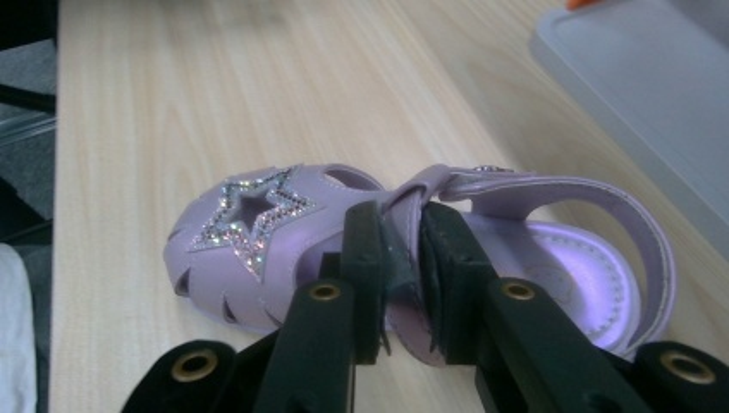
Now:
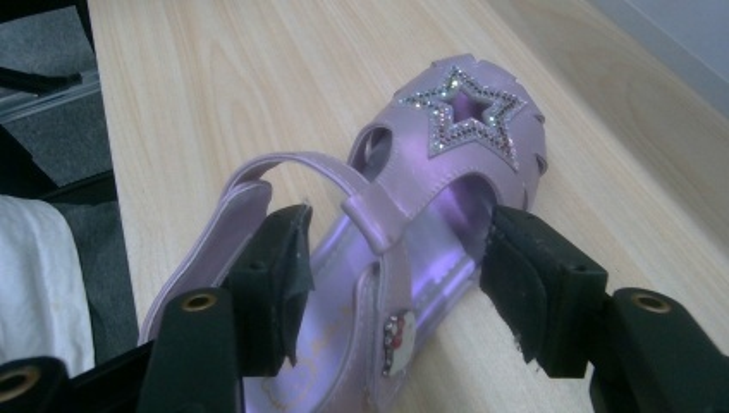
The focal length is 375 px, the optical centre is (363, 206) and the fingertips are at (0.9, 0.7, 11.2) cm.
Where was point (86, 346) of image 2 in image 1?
[29, 394]
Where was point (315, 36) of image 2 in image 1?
[269, 103]
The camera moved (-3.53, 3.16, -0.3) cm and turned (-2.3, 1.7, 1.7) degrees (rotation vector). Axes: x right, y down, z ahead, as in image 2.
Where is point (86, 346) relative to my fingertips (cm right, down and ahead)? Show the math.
Match in image 1: (29, 394)
Lens distortion: small
With the camera's turn undone = (29, 394) rotated by (2.3, -1.7, -1.7) degrees = (21, 390)
Disparity in x = 21 - 86 = -65 px
Pixels from centre = 21 - 363 = -342 px
Depth = (focal length * move right - pixels from centre * move ahead) / disparity = (375 * (-3.53) - (-342) * (-0.3)) / (-65) = (-1323.75 - 102.6) / (-65) = -1426.35 / (-65) = 21.9 cm
Right of the camera ~ -16.4 cm
Down from the camera ~ 8.2 cm
Offset = (right, down, depth) - fingertips = (-16.4, 8.2, 21.9) - (0.9, 0.7, 11.2) = (-17.3, 7.5, 10.7) cm
Between the fingers? no
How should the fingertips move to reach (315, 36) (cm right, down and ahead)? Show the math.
Match in image 1: (269, 103)
Lens distortion: small
With the camera's turn undone = (269, 103) rotated by (2.3, -1.7, -1.7) degrees = (253, 89)
Disparity in x = 253 - 315 = -62 px
Pixels from centre = 253 - 363 = -110 px
Depth = (focal length * move right - pixels from centre * move ahead) / disparity = (375 * (-3.53) - (-110) * (-0.3)) / (-62) = (-1323.75 - 33) / (-62) = -1356.75 / (-62) = 21.9 cm
Right of the camera = (x - centre x) * depth / focal length = (315 - 363) * 21.9 / 375 = -2.8 cm
Down from the camera = (y - centre y) * depth / focal length = (36 - 206) * 21.9 / 375 = -9.9 cm
Offset = (right, down, depth) - fingertips = (-2.8, -9.9, 21.9) - (0.9, 0.7, 11.2) = (-3.7, -10.6, 10.7) cm
Between the fingers? no
